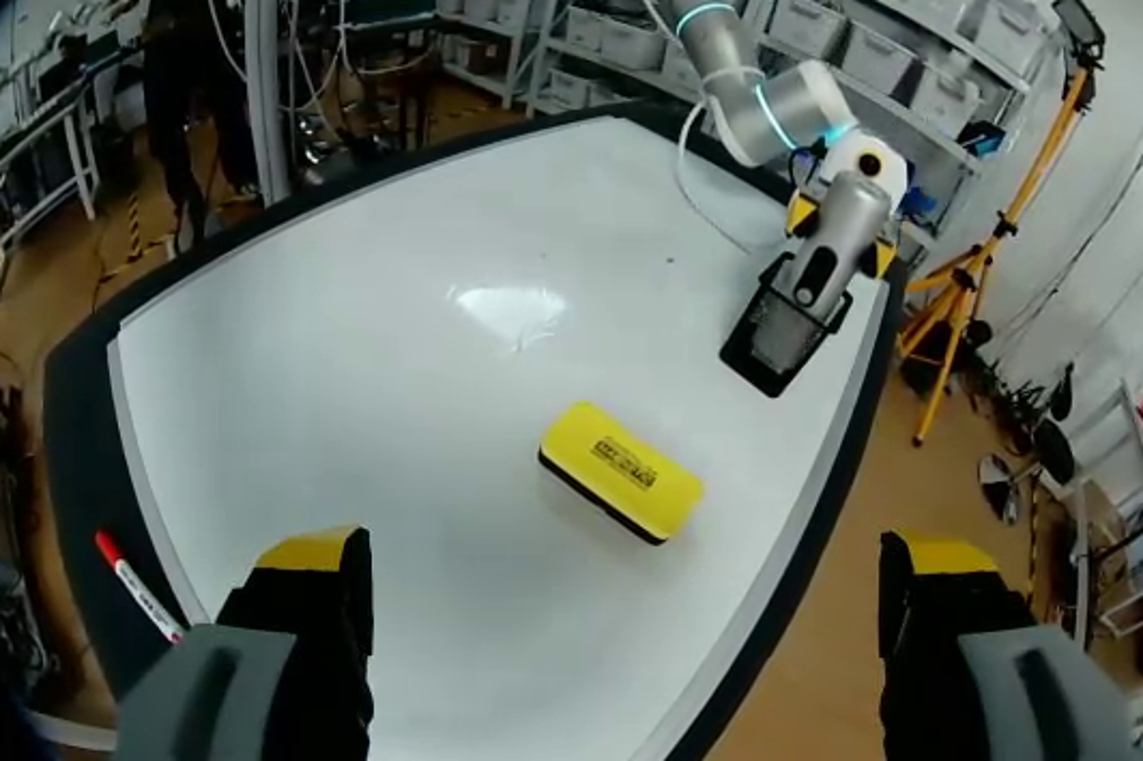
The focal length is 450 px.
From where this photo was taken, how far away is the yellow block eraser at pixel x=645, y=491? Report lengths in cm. Close to 28.3 centimetres.
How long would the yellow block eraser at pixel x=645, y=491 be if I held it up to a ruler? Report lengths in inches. Estimated 4.3 inches.
